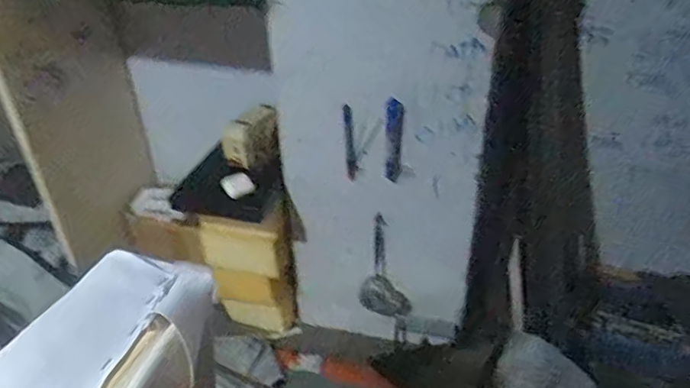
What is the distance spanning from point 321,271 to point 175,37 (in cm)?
49.4

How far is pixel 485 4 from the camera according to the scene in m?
0.76

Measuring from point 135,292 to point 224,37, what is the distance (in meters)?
0.62

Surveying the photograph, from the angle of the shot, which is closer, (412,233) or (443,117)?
(443,117)

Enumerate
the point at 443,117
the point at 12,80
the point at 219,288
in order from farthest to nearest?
1. the point at 219,288
2. the point at 12,80
3. the point at 443,117

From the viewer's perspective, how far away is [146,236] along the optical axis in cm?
124.8

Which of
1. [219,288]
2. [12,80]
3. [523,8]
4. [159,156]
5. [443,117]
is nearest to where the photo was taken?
[523,8]

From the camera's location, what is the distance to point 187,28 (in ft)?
3.17

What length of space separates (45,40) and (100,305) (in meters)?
0.73

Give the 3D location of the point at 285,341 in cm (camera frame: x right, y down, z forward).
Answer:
(-11.1, 27.6, 106.7)

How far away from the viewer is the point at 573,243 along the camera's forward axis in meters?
0.97

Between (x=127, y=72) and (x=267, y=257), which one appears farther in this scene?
(x=127, y=72)

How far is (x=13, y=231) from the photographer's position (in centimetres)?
114.6

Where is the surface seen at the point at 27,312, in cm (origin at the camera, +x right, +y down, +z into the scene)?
(-58.8, 22.0, 105.6)

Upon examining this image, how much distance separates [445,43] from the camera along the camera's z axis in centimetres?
77.7

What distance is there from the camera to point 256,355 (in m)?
1.02

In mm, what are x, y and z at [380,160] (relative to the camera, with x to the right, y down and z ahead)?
(54, -51, 876)

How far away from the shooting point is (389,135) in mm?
859

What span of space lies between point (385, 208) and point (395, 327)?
26.4 cm

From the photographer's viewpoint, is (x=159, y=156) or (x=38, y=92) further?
(x=159, y=156)

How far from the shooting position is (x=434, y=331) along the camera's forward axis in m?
1.06

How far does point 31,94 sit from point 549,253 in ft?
3.04

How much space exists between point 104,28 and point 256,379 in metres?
0.69
